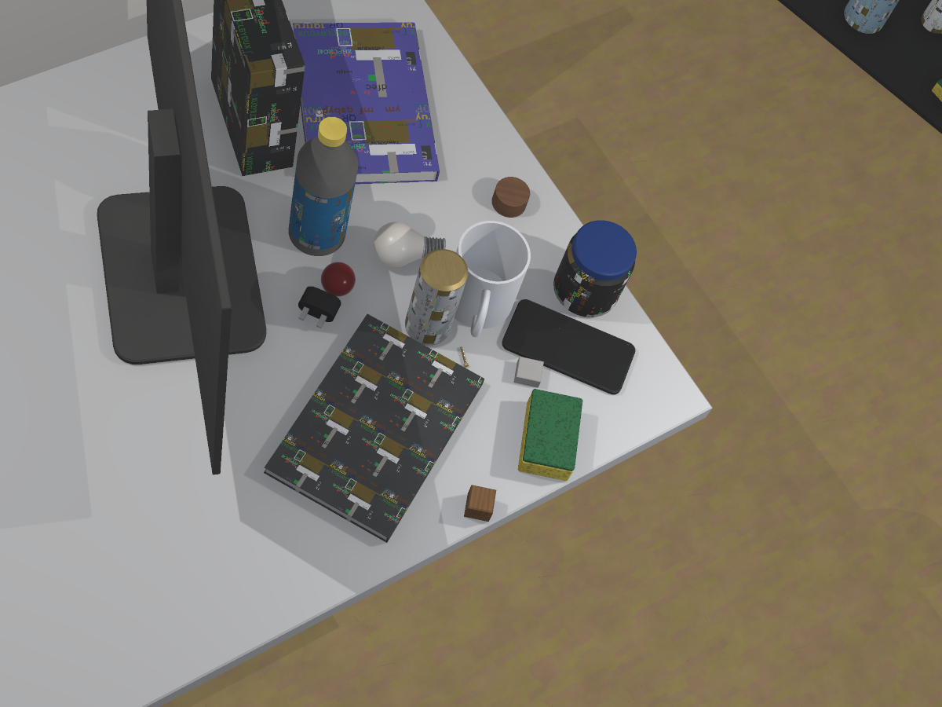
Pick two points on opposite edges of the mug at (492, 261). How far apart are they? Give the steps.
Physical size ~ 12.5 cm
Edges: (491, 326), (494, 220)
Apparent size = sqrt((494 - 491)**2 + (326 - 220)**2) = 106 px
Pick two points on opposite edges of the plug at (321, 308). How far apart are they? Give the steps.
Physical size ~ 4.4 cm
Edges: (299, 299), (335, 315)
Apparent size = sqrt((335 - 299)**2 + (315 - 299)**2) = 39 px
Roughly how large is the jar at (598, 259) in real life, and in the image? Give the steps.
Physical size ~ 11.6 cm
Edges: (573, 312), (616, 224)
Apparent size = sqrt((616 - 573)**2 + (312 - 224)**2) = 98 px
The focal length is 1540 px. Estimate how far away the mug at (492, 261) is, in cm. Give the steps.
Distance from the camera = focal length * physical size / apparent size = 1540 * 12.5 / 106 = 181.6 cm
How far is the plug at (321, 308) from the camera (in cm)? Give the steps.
Distance from the camera = focal length * physical size / apparent size = 1540 * 4.4 / 39 = 173.7 cm
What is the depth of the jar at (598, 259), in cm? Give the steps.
Distance from the camera = focal length * physical size / apparent size = 1540 * 11.6 / 98 = 182.3 cm
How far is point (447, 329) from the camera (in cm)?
175.3
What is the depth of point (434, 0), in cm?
313.3
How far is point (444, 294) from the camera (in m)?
1.665
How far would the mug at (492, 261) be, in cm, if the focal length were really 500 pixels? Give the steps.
Distance from the camera = focal length * physical size / apparent size = 500 * 12.5 / 106 = 59.0 cm
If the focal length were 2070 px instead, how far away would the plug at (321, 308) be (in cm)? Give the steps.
Distance from the camera = focal length * physical size / apparent size = 2070 * 4.4 / 39 = 233.5 cm
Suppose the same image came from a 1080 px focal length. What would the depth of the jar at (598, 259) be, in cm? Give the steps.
Distance from the camera = focal length * physical size / apparent size = 1080 * 11.6 / 98 = 127.8 cm
